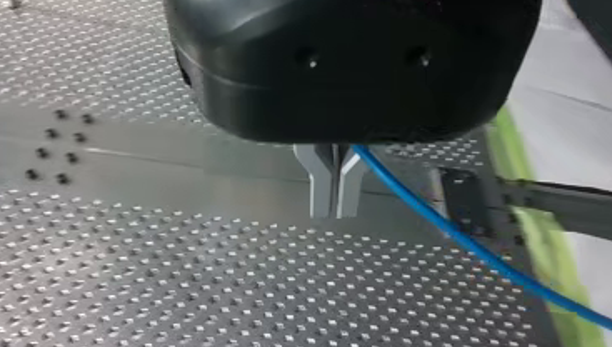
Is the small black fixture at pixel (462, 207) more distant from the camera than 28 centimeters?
yes
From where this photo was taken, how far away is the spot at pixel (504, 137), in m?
0.699 meters
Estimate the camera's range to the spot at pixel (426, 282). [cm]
52.1 centimeters
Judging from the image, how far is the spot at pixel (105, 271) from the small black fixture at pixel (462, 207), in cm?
39.4 centimeters
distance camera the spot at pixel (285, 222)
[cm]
53.7 centimeters
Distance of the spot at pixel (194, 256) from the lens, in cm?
49.0 centimeters
